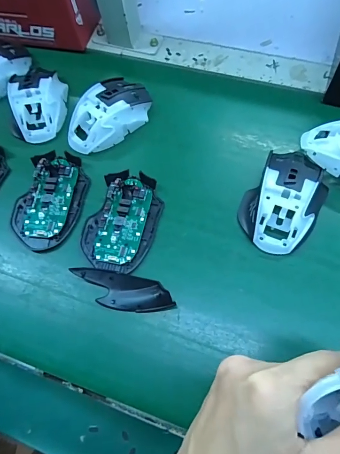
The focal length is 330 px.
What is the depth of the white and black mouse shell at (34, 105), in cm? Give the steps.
Endpoints: (37, 67), (37, 144)
Real size: about 9.3 cm
Size in pixels = 144 - 67 = 77 px
Distance from the camera = focal length * real size / size in pixels = 330 * 9.3 / 77 = 39.9 cm
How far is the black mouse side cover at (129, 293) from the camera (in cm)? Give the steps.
Endpoints: (72, 273), (168, 290)
Real size: about 9.3 cm
Size in pixels = sqrt((168 - 72)^2 + (290 - 273)^2) = 97 px
Distance from the camera = focal length * real size / size in pixels = 330 * 9.3 / 97 = 31.6 cm
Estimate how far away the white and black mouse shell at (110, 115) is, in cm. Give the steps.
Endpoints: (68, 144), (145, 88)
Real size: about 11.4 cm
Size in pixels = sqrt((145 - 68)^2 + (144 - 88)^2) = 95 px
Distance from the camera = focal length * real size / size in pixels = 330 * 11.4 / 95 = 39.6 cm
